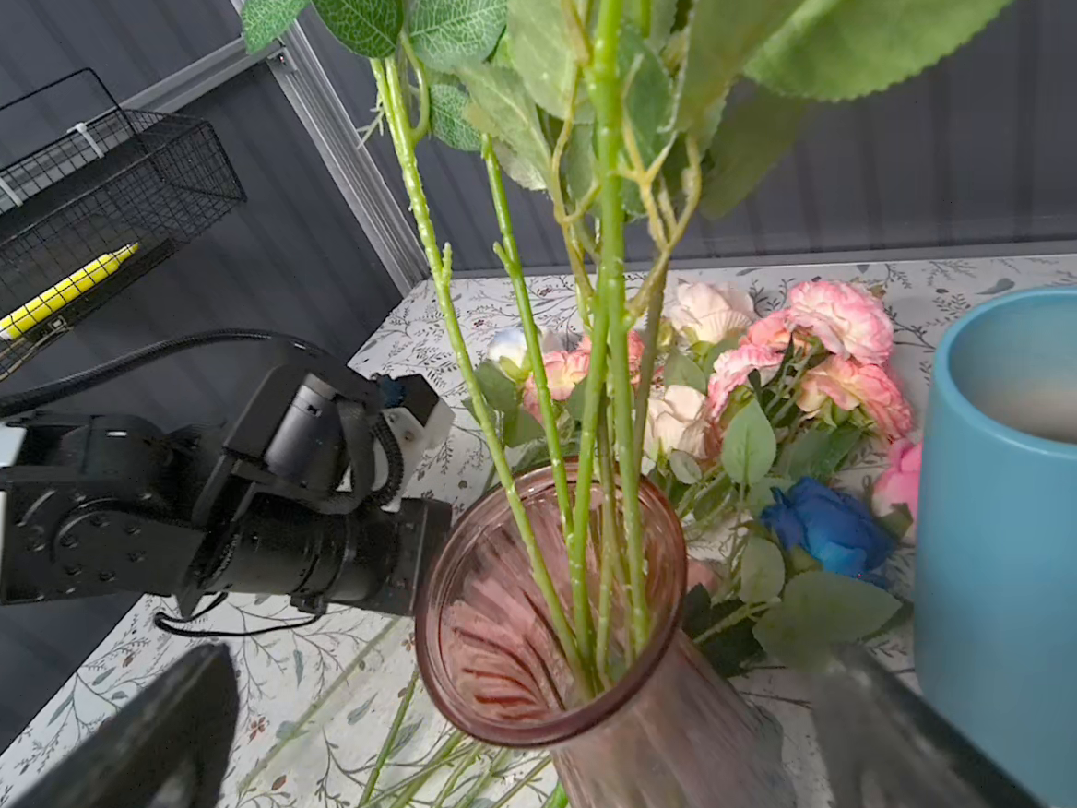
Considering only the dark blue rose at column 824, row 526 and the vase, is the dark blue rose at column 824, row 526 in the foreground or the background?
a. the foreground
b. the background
b. the background
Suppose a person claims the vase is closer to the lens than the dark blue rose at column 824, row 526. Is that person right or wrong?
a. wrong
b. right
b. right
